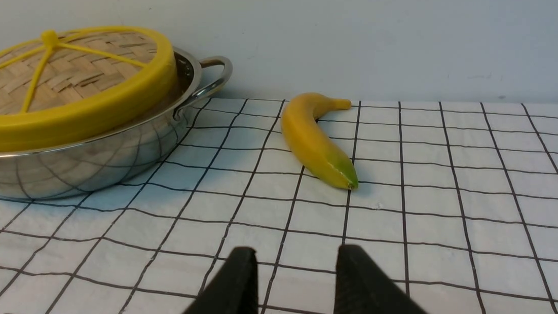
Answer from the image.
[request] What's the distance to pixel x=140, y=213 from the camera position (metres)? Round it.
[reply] 0.41 m, roughly.
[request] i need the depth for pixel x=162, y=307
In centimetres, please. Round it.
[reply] The depth is 32 cm.
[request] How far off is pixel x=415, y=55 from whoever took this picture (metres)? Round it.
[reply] Depth: 0.54 m.
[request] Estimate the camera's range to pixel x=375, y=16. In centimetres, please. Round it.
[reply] Looks like 53 cm.
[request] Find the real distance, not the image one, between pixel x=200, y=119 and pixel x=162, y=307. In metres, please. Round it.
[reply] That's roughly 0.27 m.
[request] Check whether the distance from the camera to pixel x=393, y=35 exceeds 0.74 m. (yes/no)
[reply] no
